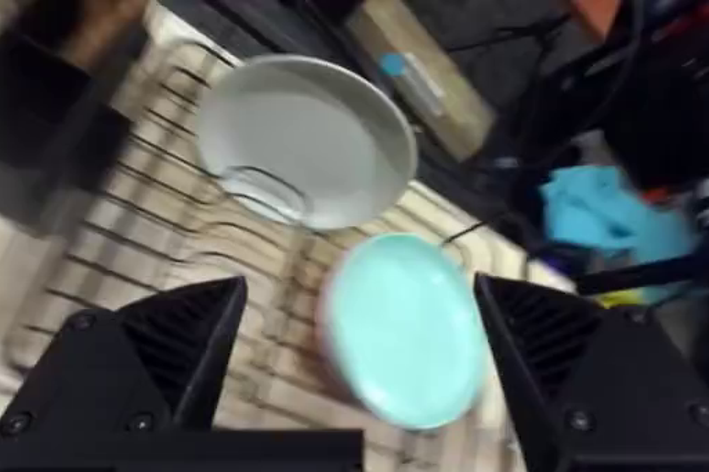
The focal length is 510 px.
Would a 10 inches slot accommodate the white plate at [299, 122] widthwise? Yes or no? Yes
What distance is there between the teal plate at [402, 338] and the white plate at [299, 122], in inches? 8.5 inches
